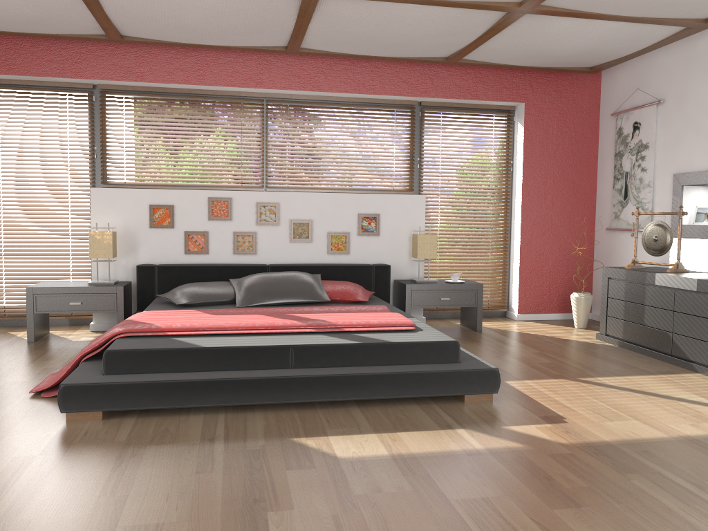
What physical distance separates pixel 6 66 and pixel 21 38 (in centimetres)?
26

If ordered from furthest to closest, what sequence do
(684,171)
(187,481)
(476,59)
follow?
(476,59) → (684,171) → (187,481)

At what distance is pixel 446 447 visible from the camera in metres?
2.61

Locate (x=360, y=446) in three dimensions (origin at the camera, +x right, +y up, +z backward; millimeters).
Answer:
(28, -771, -2605)

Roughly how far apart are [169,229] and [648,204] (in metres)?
4.13

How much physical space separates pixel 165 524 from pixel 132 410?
125 centimetres

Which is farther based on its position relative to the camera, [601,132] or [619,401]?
[601,132]

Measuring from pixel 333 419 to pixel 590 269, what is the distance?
4.08 meters

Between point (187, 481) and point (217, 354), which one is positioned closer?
point (187, 481)

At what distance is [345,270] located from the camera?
5358mm

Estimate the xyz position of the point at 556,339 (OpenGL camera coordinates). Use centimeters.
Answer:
(168, -61, -508)

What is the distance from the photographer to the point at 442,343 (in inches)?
132

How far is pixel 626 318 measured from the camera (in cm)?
473

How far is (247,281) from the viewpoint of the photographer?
469 centimetres

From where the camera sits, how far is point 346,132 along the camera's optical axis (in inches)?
225

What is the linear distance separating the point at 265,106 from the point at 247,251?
136 cm

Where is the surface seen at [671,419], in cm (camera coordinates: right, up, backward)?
(157, -76, -303)

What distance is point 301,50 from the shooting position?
5.13 metres

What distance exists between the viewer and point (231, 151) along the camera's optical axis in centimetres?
561

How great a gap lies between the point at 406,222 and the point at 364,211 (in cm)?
41

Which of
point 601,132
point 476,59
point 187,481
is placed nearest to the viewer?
point 187,481

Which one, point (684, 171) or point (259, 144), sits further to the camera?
point (259, 144)

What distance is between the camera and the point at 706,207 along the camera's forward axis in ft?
15.8
